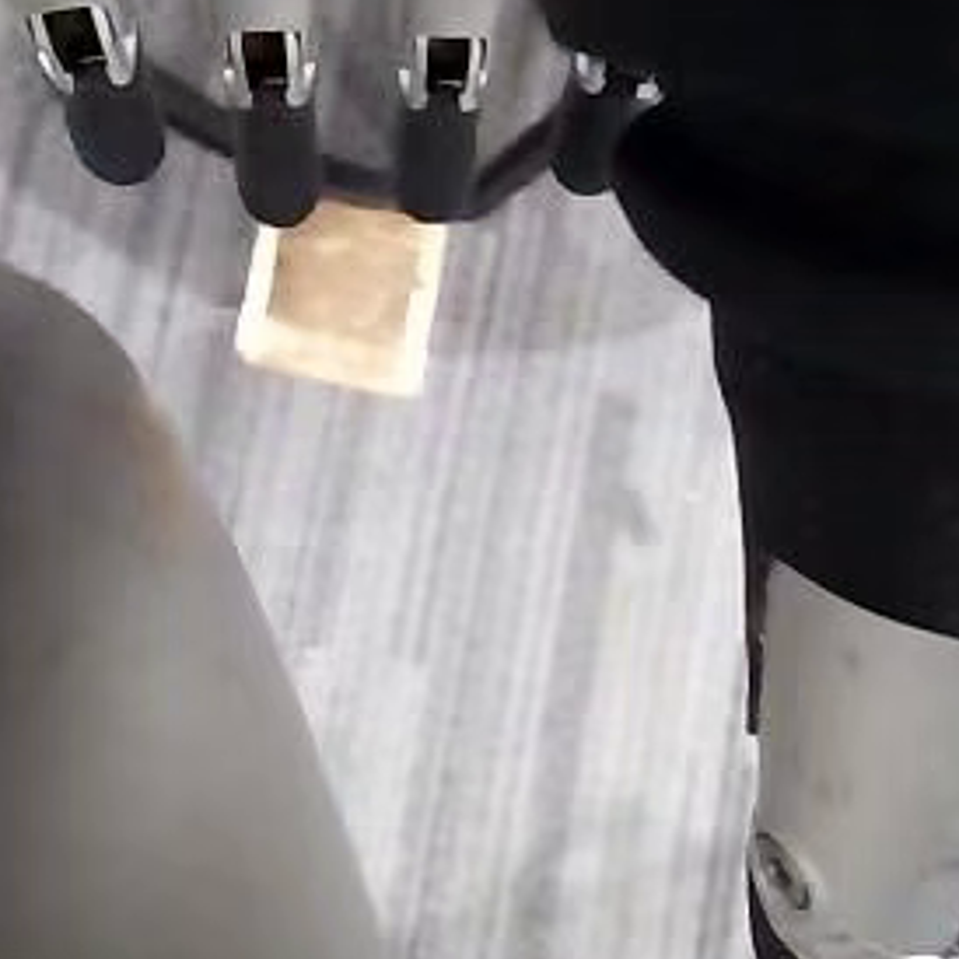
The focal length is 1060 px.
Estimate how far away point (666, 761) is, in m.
0.70
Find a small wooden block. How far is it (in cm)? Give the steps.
Position in the image: (337, 309)
Endpoints: (251, 278), (433, 312)
Size in the image = sqrt((433 - 251)**2 + (312 - 278)**2) = 185 px
Real size ~ 11.4 cm
Distance from the camera = focal length * real size / size in the image = 1060 * 11.4 / 185 = 65.3 cm
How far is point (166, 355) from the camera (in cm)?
61.3
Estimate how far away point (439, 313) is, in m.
0.66
